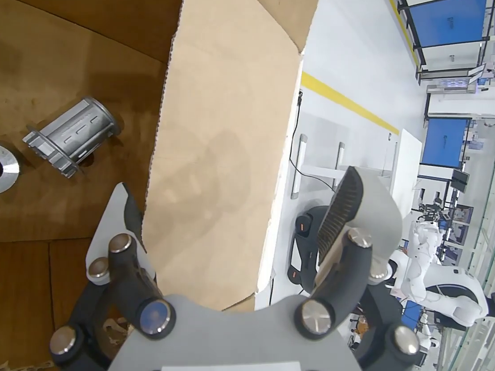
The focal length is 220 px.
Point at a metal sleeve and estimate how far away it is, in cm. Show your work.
Location: (74, 135)
Edges: (45, 159), (104, 106)
Span in pixels = √((104 - 45)² + (159 - 106)²) = 79 px
Physical span ≈ 6.5 cm
Depth = focal length · physical span / span in pixels = 220 · 6.5 / 79 = 18.1 cm
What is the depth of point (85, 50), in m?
0.213
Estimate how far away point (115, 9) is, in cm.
17.2
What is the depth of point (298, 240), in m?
1.520
